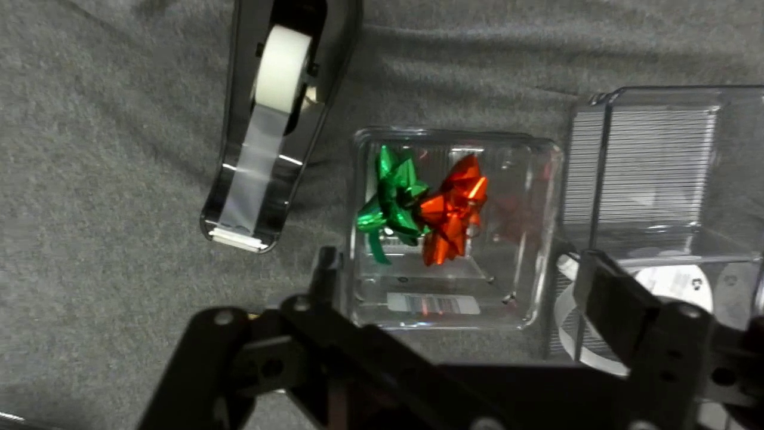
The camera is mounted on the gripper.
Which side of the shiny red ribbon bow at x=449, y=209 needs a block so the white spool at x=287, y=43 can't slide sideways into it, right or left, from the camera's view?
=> left
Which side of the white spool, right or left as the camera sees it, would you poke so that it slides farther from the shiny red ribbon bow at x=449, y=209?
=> right
